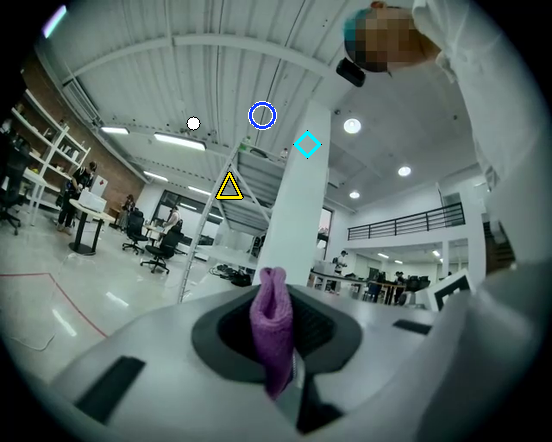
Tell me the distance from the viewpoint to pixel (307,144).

0.85 m, roughly.

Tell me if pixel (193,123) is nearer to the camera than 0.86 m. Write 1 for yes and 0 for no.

0

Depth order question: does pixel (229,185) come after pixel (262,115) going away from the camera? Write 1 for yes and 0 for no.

1

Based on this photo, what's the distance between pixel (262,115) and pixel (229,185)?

Straight line: 2.94 m.

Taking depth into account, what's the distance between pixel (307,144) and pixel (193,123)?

Best guess: 2.38 m.

